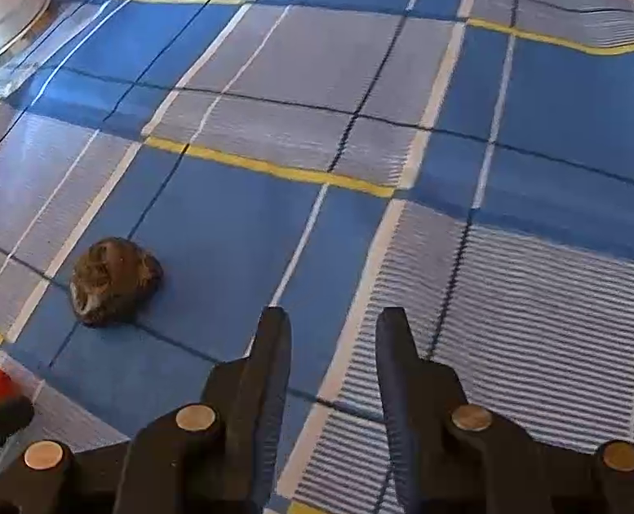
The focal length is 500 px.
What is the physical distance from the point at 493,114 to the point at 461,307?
11.9cm

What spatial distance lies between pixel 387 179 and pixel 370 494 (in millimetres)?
154

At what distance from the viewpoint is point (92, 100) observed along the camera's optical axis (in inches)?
13.16

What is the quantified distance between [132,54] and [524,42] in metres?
0.294

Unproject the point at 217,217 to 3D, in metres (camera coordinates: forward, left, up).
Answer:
(0.263, 0.053, 0.021)

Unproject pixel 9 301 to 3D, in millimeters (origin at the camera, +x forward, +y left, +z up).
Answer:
(255, 180, -32)

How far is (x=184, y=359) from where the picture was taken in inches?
8.82

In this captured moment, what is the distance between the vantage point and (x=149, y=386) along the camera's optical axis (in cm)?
21.9

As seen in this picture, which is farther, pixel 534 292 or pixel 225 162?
pixel 225 162

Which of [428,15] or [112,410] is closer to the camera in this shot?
[112,410]

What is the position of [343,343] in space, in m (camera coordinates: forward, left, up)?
(0.215, -0.011, -0.038)

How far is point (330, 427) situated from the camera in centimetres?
19.7

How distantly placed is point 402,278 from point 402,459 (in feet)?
0.495

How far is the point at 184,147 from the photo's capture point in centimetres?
29.3

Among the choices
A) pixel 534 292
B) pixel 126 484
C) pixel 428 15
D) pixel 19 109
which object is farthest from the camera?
pixel 19 109

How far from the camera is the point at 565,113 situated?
0.254m

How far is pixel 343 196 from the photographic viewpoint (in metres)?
0.255

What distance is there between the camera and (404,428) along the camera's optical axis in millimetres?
82

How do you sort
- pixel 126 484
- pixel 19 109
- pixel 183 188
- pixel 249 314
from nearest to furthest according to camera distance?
pixel 126 484 < pixel 249 314 < pixel 183 188 < pixel 19 109

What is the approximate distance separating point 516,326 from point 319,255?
0.097 metres

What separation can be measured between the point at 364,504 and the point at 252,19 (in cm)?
33.7

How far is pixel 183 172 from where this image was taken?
283mm

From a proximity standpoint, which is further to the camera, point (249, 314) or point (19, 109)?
point (19, 109)
